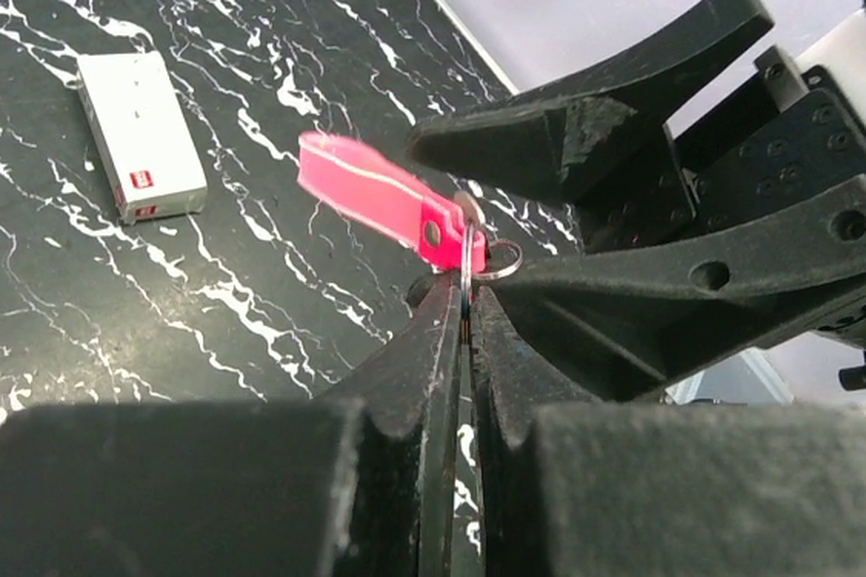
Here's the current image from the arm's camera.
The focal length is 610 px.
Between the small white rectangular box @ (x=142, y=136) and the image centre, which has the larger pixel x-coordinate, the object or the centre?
the centre
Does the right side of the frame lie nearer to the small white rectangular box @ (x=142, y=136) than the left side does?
no
